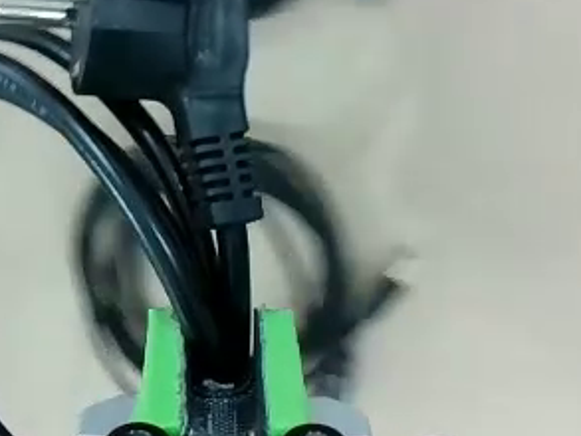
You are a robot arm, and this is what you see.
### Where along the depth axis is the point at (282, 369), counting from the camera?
13.4 cm

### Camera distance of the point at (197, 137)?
14.1 cm

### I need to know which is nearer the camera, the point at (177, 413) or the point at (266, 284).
the point at (177, 413)

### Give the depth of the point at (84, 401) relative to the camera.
37.3 cm

